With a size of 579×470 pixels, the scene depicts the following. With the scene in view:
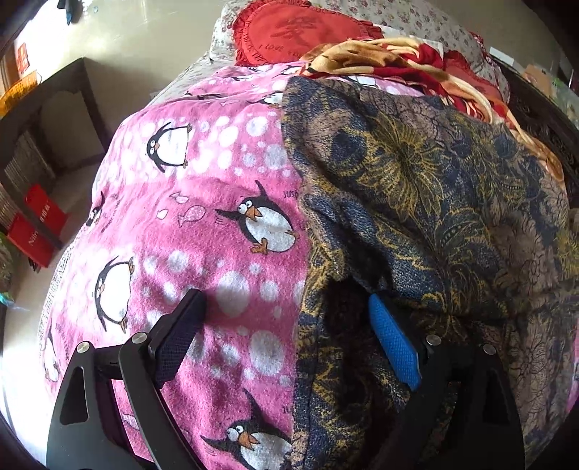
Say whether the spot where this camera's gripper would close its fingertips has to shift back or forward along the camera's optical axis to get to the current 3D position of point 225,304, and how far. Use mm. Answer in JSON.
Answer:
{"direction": "back", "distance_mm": 20}

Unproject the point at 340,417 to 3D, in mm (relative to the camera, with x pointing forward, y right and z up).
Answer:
(70, 23, -78)

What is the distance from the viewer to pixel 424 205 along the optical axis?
13.3cm

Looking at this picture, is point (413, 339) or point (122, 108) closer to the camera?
point (413, 339)

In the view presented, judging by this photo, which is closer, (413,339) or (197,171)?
(413,339)

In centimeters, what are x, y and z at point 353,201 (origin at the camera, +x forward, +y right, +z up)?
(12.1, 3.8, 1.9)

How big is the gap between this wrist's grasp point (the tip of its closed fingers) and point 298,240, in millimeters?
33

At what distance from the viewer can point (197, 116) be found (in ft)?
0.587

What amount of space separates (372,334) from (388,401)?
0.040 metres

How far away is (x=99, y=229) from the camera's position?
0.151 m

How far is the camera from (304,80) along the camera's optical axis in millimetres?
135

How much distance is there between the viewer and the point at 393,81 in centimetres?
21.4

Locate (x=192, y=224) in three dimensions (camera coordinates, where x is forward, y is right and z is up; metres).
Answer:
(0.132, -0.059, 0.007)

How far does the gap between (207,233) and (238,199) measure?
34mm

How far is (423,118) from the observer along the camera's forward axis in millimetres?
154

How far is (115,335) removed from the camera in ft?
0.304

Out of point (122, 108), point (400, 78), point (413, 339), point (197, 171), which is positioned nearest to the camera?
point (413, 339)

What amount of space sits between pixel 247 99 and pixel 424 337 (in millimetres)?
242

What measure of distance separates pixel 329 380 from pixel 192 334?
2.60 inches

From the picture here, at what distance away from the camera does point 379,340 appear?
0.090m

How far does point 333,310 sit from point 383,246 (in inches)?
1.83

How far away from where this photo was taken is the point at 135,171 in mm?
181

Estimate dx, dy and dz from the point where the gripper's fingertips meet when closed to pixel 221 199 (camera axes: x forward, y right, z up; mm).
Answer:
(16, -44, 60)

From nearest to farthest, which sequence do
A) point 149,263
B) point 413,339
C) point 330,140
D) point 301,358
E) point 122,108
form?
point 413,339 < point 301,358 < point 149,263 < point 330,140 < point 122,108

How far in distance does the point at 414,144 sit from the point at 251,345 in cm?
18.1

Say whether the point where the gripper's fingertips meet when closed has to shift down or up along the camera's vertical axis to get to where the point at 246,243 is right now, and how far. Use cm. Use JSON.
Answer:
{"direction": "up", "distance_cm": 3.0}

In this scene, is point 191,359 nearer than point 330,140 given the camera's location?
Yes
